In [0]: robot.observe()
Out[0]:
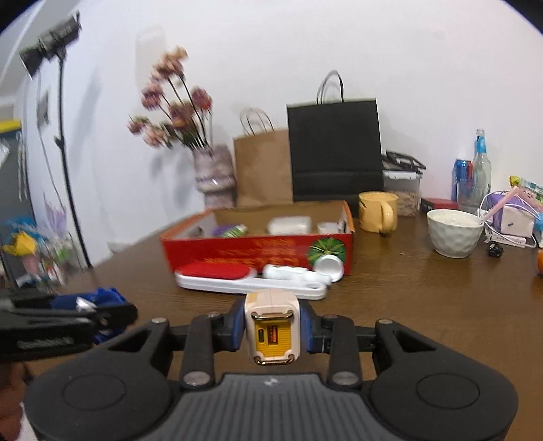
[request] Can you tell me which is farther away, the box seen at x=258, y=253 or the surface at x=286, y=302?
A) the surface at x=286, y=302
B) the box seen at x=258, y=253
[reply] B
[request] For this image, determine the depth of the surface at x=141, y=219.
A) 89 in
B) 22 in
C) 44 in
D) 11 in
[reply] C
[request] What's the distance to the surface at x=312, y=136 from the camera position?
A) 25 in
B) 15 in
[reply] A
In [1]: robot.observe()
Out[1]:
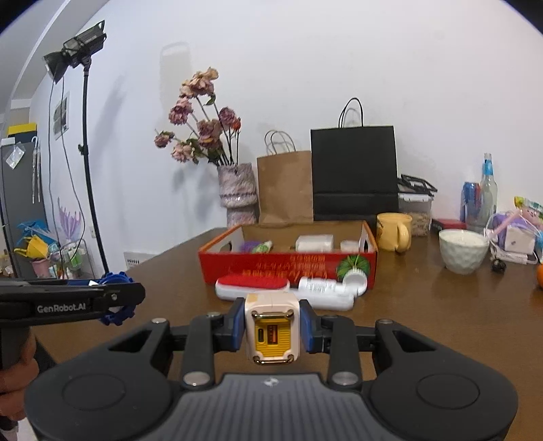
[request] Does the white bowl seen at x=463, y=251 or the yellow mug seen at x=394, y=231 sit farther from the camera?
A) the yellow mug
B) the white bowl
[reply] A
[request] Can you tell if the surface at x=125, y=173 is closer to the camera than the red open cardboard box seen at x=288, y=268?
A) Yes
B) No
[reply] B
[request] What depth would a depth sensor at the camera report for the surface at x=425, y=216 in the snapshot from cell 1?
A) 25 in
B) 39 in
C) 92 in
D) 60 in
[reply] A
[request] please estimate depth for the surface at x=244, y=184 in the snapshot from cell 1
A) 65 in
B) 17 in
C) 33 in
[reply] C
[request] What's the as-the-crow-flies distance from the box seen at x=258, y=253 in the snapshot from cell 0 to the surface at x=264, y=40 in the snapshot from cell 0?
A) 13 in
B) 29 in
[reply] B
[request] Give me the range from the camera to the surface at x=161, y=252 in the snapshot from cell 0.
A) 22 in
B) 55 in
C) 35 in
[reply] A
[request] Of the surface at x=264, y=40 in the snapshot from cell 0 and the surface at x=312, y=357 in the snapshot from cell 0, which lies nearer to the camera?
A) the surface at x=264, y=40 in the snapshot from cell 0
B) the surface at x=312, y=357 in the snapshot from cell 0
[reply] B
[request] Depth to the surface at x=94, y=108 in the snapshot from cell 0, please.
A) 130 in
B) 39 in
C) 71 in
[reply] B
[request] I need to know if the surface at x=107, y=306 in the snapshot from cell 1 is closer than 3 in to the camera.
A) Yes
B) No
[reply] B
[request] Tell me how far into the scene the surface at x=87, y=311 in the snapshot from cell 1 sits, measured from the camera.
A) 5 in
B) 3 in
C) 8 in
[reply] A
